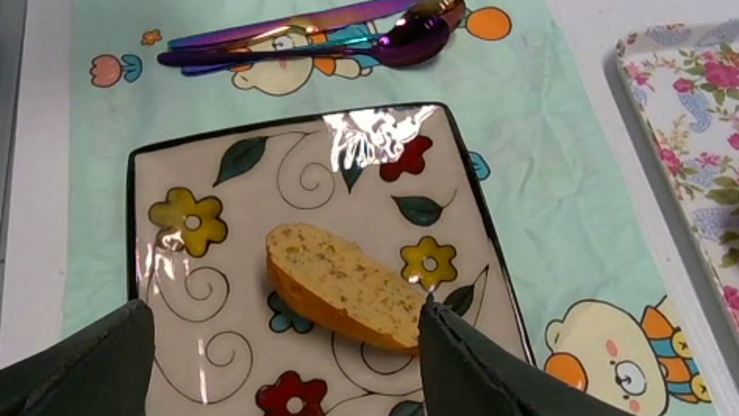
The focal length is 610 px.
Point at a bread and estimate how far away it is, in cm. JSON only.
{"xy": [327, 279], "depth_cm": 32.3}
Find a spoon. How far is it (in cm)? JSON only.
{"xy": [416, 39], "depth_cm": 42.4}
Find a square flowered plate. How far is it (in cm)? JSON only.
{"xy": [257, 394], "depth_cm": 33.0}
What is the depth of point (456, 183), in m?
0.377
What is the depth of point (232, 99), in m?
0.432
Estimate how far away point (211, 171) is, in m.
0.391
